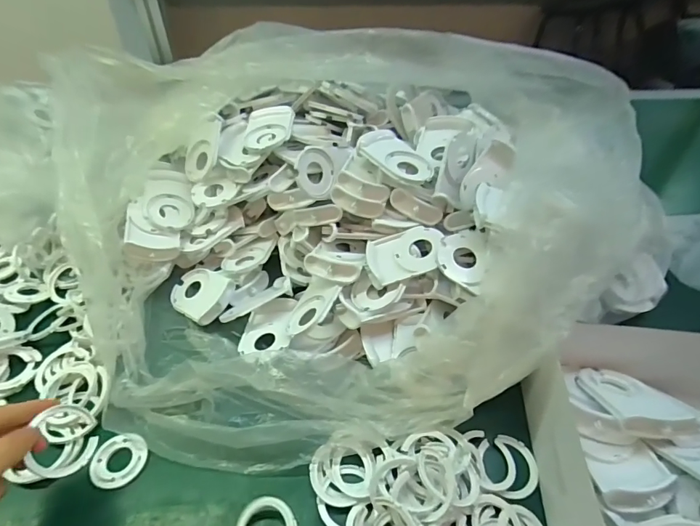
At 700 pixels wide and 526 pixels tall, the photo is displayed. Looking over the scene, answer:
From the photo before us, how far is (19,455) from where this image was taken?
0.918 feet

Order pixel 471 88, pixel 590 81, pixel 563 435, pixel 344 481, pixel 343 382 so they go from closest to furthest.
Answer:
1. pixel 563 435
2. pixel 344 481
3. pixel 343 382
4. pixel 590 81
5. pixel 471 88

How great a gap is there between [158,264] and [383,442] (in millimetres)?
319

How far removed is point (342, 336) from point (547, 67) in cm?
38.1

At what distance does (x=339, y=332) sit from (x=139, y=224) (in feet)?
0.88

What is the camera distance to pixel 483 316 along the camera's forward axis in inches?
14.16

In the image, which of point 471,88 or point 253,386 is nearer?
point 253,386

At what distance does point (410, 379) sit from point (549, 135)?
0.996 ft

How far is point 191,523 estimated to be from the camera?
322 millimetres

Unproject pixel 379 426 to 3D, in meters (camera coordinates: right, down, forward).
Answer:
(0.025, 0.140, 0.350)

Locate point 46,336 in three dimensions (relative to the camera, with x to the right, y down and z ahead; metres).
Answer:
(-0.325, 0.079, 0.439)

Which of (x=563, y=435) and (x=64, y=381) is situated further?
(x=64, y=381)

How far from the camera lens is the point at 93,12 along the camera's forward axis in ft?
4.87

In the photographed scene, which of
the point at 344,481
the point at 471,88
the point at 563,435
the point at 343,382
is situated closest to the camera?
the point at 563,435

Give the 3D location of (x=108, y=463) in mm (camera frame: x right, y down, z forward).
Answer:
(-207, 172, 352)

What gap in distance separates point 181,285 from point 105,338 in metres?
0.11

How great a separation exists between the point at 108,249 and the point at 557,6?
162.2 cm

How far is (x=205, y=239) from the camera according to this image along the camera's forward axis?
0.50m

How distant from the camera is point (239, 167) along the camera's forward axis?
1.548 feet

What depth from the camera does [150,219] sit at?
0.49m

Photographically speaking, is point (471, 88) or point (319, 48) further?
point (471, 88)

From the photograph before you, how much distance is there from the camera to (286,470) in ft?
1.12

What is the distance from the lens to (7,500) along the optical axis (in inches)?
14.24
